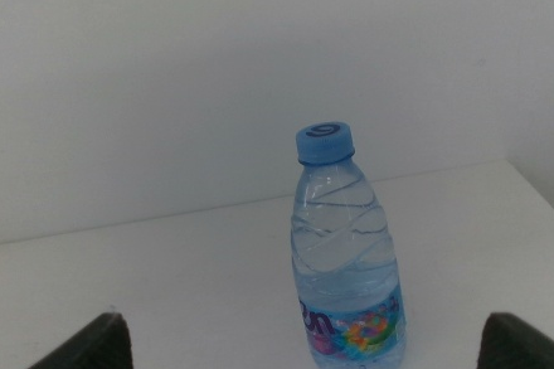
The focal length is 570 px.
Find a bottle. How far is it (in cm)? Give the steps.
Location: (343, 252)
Endpoints: (292, 262), (391, 243)
Span in pixels = sqrt((391 - 292)**2 + (262 - 243)**2) = 101 px
Physical span ~ 6.1 cm
Distance = focal length * physical span / span in pixels = 570 * 6.1 / 101 = 34.4 cm
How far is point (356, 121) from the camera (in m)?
0.625
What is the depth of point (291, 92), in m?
0.612
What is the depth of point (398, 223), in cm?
55.0
